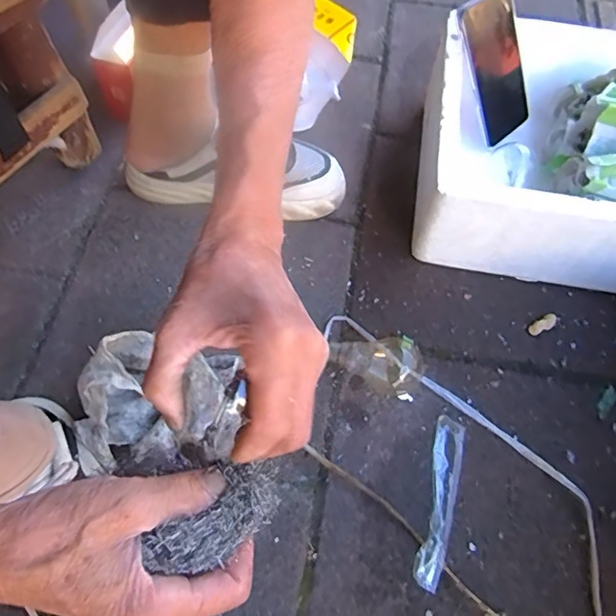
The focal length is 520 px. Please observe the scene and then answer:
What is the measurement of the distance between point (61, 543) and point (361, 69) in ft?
2.339

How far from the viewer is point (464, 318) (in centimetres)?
56.2

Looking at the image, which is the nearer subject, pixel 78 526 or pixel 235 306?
pixel 78 526

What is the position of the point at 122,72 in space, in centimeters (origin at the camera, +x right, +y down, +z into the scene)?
(-22.3, -28.4, 62.5)

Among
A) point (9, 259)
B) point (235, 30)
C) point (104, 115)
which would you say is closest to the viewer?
point (235, 30)

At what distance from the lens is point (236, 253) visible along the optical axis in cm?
27.5

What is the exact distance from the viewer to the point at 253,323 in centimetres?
24.5

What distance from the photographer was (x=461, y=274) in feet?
1.928

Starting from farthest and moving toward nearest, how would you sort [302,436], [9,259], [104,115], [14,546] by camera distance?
[104,115], [9,259], [302,436], [14,546]

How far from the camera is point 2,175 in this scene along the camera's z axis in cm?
49.7

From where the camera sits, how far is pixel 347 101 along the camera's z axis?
0.700 m

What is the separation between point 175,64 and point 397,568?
0.500m

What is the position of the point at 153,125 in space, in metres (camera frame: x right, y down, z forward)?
(-0.159, -0.187, 0.531)

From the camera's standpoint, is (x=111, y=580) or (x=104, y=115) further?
(x=104, y=115)

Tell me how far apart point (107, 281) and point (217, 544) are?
381 mm

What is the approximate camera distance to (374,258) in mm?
584

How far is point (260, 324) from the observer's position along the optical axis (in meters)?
0.244

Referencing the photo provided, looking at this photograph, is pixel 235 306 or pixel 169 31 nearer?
pixel 235 306

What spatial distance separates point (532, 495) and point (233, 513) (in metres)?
0.335

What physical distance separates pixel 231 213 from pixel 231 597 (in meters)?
0.194

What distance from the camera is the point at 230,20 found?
31.1cm

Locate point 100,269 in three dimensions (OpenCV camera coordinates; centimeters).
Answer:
(-22.6, -4.2, 56.4)

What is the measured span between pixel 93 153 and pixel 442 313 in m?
0.437
